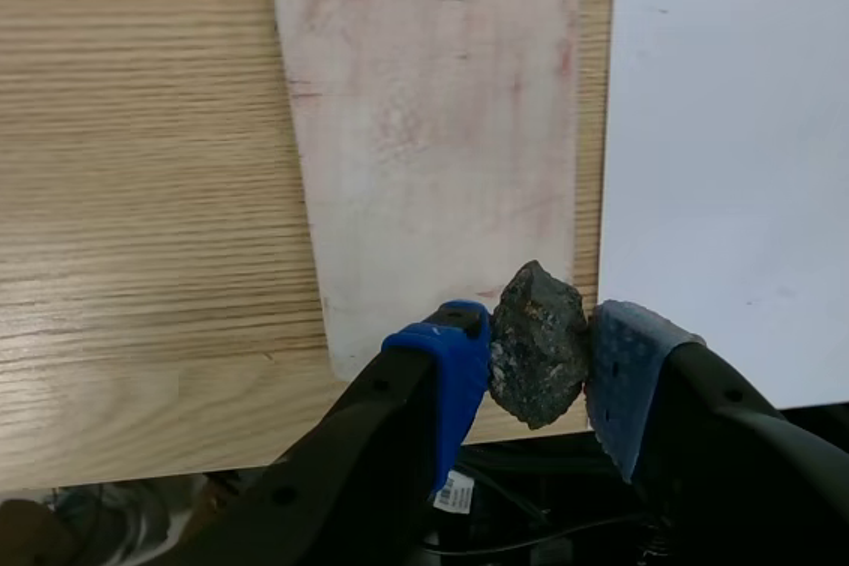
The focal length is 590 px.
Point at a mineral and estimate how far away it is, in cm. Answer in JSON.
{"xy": [537, 340], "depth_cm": 12.8}
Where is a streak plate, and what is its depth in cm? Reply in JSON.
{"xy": [438, 146], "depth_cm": 12.6}
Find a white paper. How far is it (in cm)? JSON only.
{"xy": [767, 146], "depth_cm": 15.1}
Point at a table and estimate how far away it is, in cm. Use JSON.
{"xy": [138, 174], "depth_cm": 13.0}
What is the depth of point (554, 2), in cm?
11.9
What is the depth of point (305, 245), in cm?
14.2
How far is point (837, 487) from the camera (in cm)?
7.5
